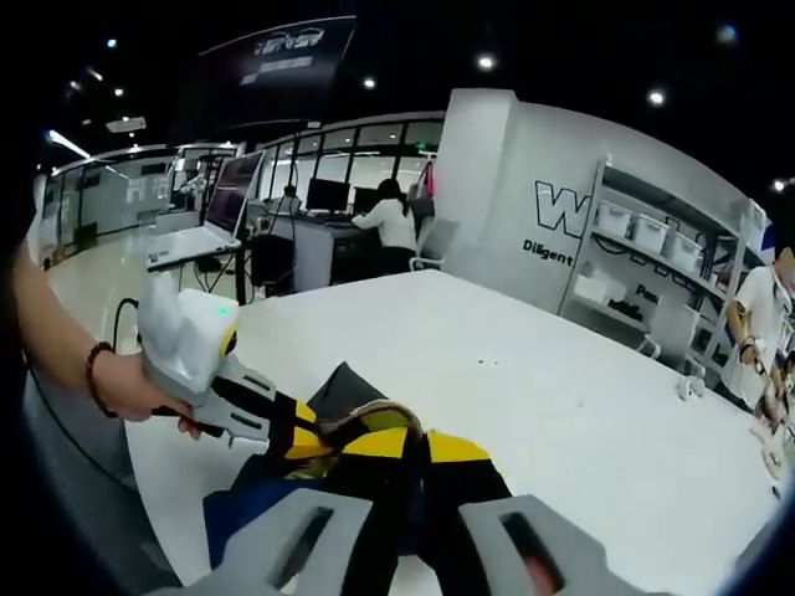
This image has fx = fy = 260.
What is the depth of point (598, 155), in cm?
176.1
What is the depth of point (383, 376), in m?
0.414
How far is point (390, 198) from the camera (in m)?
2.094
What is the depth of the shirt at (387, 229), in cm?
219.9
